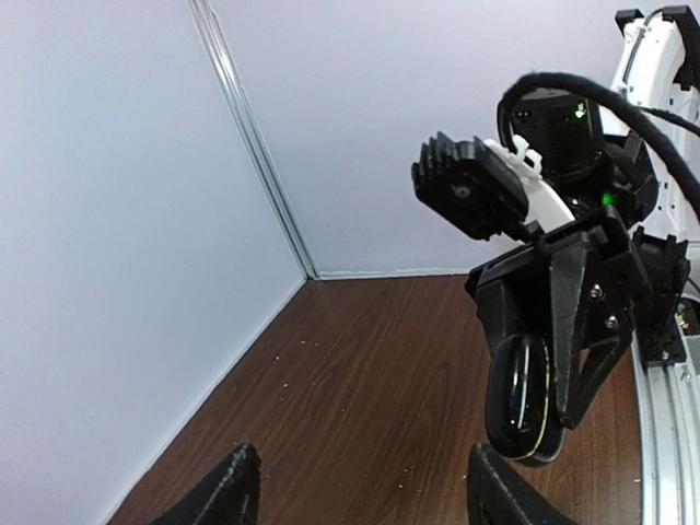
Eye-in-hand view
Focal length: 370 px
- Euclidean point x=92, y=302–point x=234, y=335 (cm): 31.9
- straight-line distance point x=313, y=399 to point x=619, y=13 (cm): 68.1
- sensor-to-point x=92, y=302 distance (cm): 49.7
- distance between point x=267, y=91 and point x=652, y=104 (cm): 74.1
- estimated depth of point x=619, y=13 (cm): 27.1
